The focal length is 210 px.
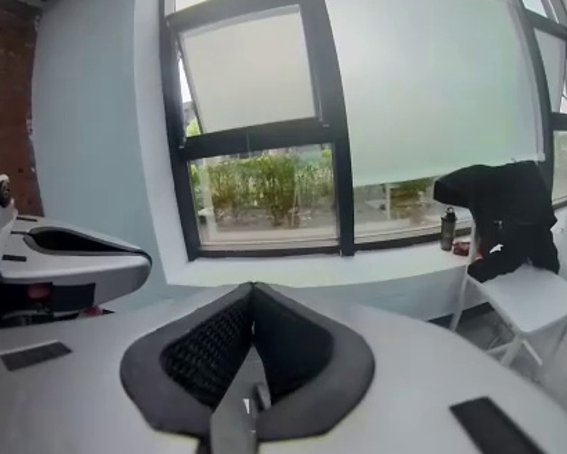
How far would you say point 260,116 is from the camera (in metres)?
1.016

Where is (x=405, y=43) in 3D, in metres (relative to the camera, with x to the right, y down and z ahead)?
(0.708, -0.944, 0.803)

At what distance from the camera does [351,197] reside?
103.6cm

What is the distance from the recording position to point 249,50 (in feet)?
2.915

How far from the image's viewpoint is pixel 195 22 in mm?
776

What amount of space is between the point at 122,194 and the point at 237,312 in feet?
3.467

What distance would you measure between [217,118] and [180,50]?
50.5 cm

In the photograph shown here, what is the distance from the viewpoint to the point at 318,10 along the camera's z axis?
2.387 ft

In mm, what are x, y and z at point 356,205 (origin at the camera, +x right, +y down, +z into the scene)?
(403, -111, 1142)

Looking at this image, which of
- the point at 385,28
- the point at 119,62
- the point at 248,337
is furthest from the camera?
the point at 385,28

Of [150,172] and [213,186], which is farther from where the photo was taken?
[213,186]

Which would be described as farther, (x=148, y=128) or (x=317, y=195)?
(x=317, y=195)

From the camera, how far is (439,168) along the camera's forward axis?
1041 mm

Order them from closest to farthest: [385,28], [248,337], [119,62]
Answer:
1. [248,337]
2. [119,62]
3. [385,28]

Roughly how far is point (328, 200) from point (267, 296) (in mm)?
1094

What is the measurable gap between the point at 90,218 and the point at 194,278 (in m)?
0.685

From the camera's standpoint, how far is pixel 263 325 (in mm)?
104

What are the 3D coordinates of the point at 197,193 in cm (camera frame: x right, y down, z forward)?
(-51.8, -19.5, 117.6)

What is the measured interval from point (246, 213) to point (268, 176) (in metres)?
0.256

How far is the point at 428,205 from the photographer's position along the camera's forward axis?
3.719ft

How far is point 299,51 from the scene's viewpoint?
35.04 inches

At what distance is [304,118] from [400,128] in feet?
1.710

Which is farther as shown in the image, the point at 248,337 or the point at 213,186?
the point at 213,186
